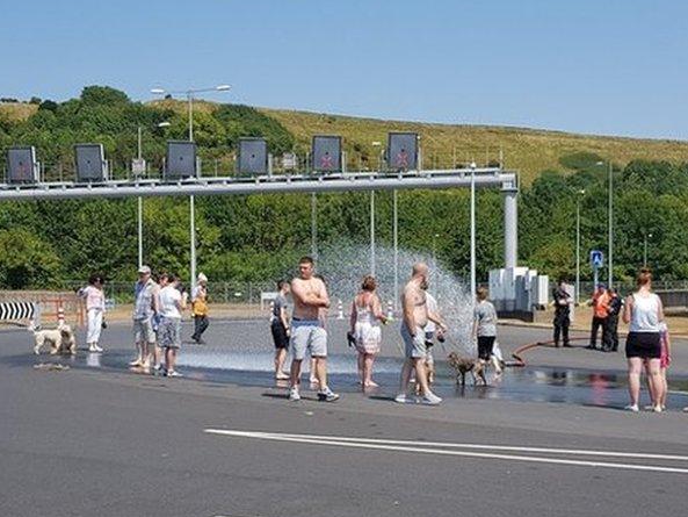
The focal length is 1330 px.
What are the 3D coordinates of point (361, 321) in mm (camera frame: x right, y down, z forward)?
(241, 866, 18352)

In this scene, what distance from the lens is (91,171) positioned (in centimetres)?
6038

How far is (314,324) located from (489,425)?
306 cm

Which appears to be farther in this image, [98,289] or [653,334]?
[98,289]

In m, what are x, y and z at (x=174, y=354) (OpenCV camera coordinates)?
(-2.71, 1.54, 21.50)

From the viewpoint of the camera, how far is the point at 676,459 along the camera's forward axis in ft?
40.0

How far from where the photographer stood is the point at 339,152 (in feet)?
190

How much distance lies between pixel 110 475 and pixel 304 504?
2142mm

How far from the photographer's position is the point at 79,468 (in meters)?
11.6

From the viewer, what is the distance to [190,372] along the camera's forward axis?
22.5m

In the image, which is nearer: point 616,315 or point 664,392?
point 664,392

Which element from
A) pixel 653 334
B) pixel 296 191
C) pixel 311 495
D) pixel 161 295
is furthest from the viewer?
pixel 296 191

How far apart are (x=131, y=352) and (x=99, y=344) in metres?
3.13

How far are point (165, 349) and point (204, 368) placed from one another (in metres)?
1.96

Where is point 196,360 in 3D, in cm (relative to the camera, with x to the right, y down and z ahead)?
(-283, 197, 2578)

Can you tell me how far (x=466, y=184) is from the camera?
2059 inches

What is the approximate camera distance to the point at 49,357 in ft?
86.4

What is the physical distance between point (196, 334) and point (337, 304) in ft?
84.8

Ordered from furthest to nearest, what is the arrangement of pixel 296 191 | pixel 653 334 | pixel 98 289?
pixel 296 191, pixel 98 289, pixel 653 334

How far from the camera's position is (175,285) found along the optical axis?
2337 cm

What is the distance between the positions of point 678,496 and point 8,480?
539cm

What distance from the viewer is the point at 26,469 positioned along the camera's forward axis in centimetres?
1154

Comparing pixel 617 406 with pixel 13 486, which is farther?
pixel 617 406
